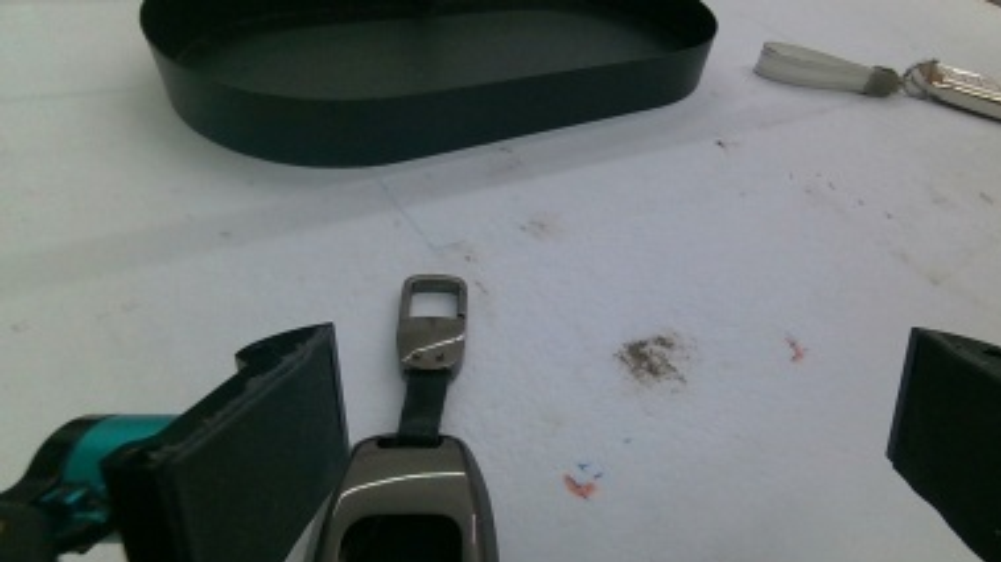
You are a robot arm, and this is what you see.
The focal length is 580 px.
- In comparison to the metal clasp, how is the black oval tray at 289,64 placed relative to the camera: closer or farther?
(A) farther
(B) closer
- (A) farther
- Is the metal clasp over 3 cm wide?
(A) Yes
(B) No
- (B) No
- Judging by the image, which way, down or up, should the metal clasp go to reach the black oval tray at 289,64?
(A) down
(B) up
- (B) up
